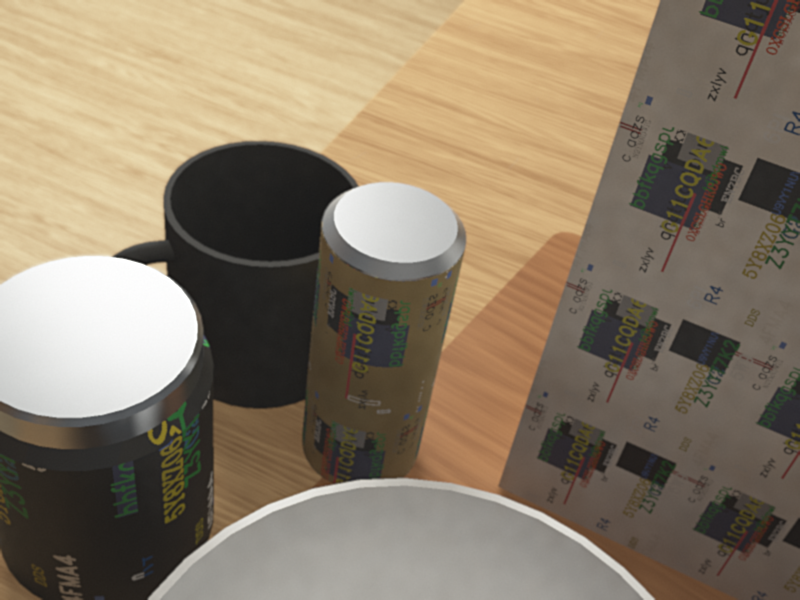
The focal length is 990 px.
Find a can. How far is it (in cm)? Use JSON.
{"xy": [378, 329], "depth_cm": 36.0}
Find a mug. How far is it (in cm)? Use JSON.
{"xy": [243, 296], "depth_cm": 41.0}
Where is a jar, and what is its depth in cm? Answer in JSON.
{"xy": [102, 429], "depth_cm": 30.7}
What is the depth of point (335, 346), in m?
0.375
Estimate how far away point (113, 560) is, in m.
0.352
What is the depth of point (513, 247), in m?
0.568
